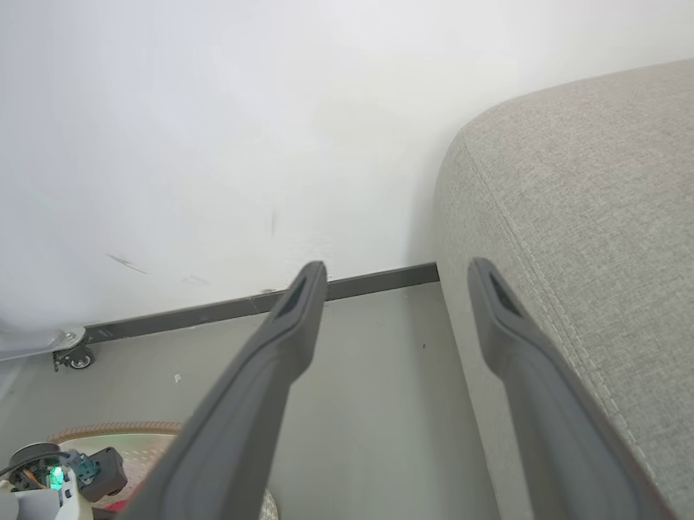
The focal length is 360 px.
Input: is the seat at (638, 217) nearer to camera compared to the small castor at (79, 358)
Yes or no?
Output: yes
